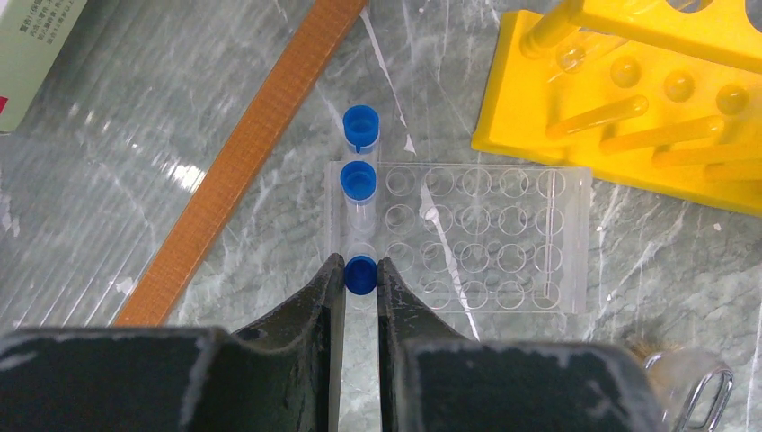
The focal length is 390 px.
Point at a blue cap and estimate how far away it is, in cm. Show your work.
Position in the image: (360, 265)
Opposite edges: (360, 256), (360, 294)
Apparent size = 294 - 256 = 38 px
True size ≈ 1.4 cm
Distance from the camera = focal length × true size / apparent size = 390 × 1.4 / 38 = 14.4 cm
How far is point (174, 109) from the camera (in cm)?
21.4
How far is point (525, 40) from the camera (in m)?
0.201
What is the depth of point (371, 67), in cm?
21.9
